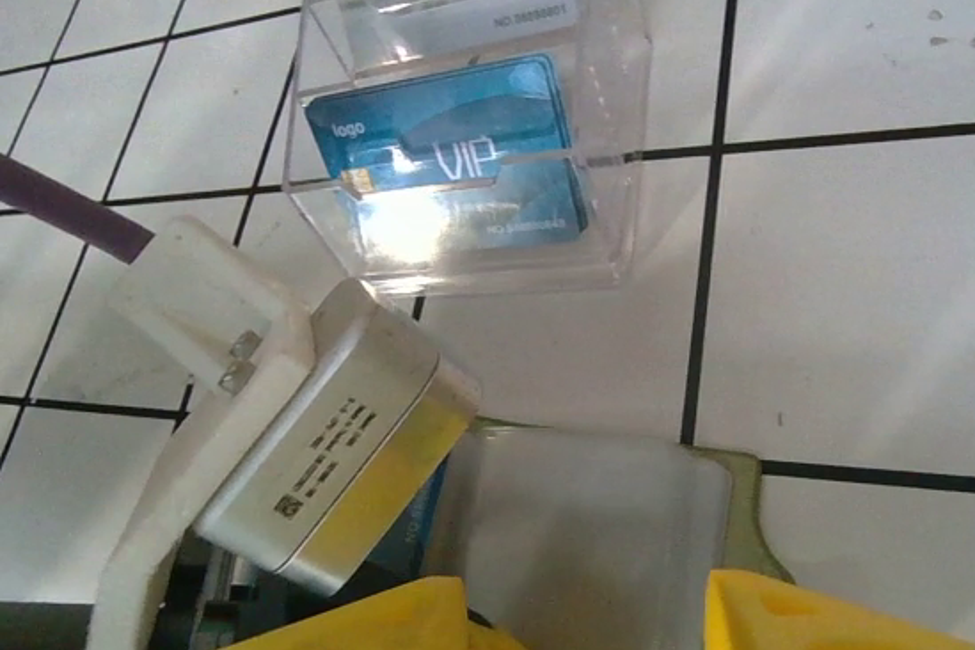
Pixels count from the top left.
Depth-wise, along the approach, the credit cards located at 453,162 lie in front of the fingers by 5.9 inches.
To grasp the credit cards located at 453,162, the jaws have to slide left.
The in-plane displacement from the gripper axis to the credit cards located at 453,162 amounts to 1.5 inches left and 1.2 inches up.
